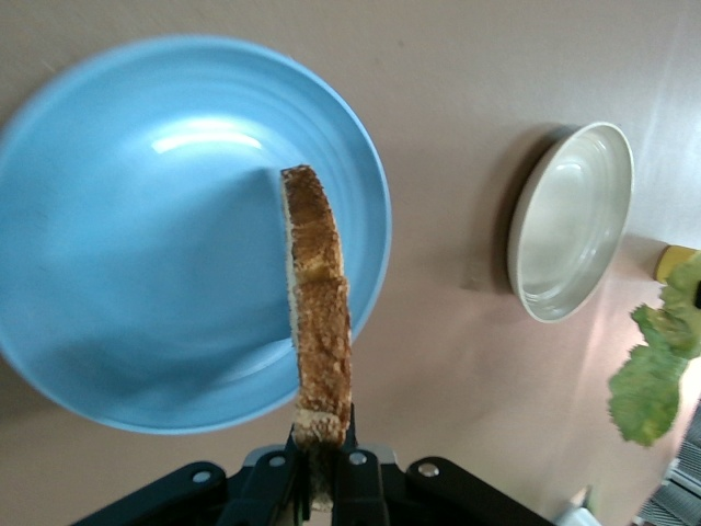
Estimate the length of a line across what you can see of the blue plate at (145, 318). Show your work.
Real span: about 19.9 cm
Edge pixels: (195, 36), (195, 431)
Span in pixels = 431 - 36 = 395 px
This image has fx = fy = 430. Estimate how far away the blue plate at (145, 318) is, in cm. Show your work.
Depth = focal length * real span / span in pixels = 430 * 19.9 / 395 = 21.7 cm
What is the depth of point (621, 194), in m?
0.462
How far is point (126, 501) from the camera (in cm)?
10.0
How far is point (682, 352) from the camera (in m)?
0.358
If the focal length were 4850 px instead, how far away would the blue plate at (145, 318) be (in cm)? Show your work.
Depth = focal length * real span / span in pixels = 4850 * 19.9 / 395 = 244.3 cm
